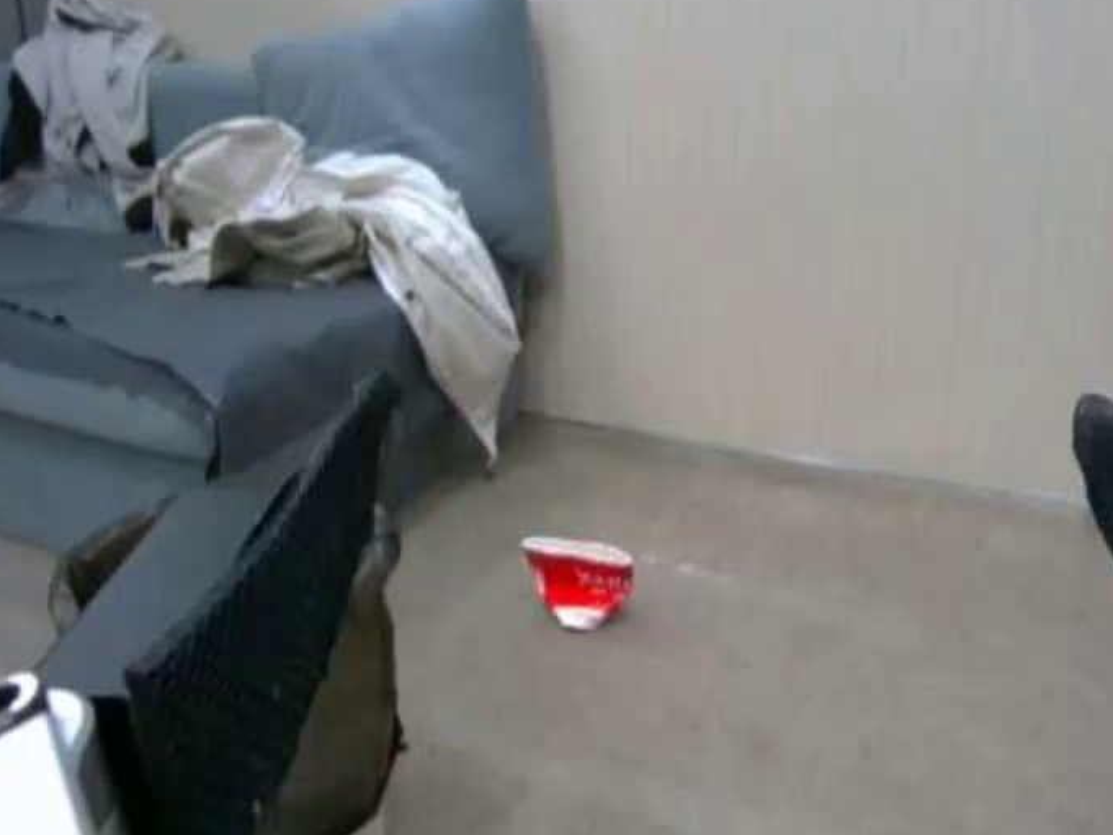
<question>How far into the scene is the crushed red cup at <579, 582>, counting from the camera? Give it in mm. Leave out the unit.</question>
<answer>1070</answer>
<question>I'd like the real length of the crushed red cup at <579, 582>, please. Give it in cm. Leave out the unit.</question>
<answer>13.3</answer>
